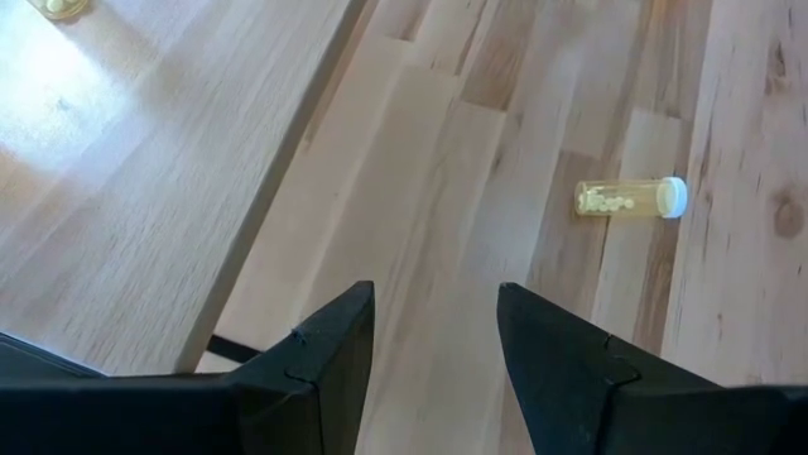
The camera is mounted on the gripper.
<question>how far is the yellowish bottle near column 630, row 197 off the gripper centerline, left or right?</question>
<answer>The lateral offset of the yellowish bottle near column 630, row 197 from the gripper fingertips is 5.6 in to the right.</answer>
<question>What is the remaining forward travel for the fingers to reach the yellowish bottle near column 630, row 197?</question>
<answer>The forward offset of the yellowish bottle near column 630, row 197 from the gripper's fingertips along the tool axis is 6.9 in.</answer>
